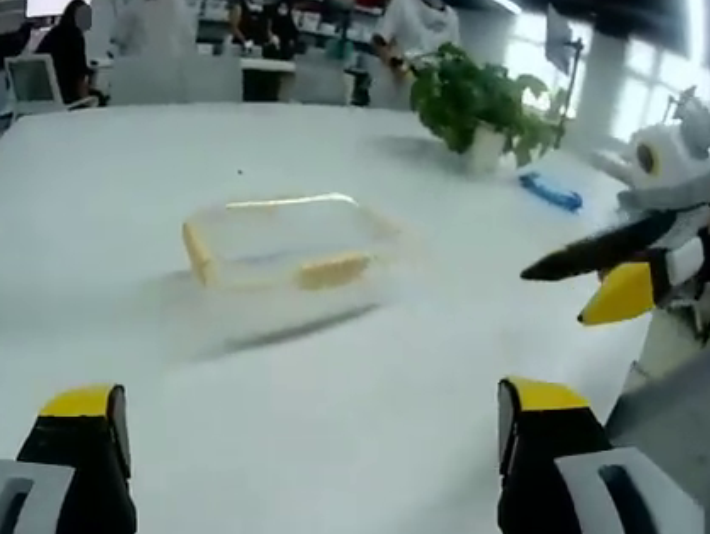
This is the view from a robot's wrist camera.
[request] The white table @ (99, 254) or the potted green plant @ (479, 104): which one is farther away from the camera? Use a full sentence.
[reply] As for the white table @ (99, 254) and the potted green plant @ (479, 104), the farther away is the potted green plant.
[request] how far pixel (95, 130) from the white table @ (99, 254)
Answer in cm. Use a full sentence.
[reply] The vector from pixel (95, 130) to the white table @ (99, 254) has a length of 52.4 cm.
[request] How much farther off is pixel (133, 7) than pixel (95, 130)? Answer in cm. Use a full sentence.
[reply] The depth of pixel (133, 7) exceeds that of pixel (95, 130) by 89.8 cm.
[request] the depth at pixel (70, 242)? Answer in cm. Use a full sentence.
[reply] Relative to the camera, pixel (70, 242) sits at a depth of 30.0 cm.
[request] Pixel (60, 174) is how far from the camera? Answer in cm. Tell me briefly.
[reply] Pixel (60, 174) appears at a camera distance of 41.3 cm.
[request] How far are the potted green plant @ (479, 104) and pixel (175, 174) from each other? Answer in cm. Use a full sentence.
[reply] From the potted green plant @ (479, 104) to pixel (175, 174) it is 63.3 cm.
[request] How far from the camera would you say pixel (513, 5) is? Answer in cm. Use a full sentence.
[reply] In this image, the depth of pixel (513, 5) is roughly 392.0 cm.
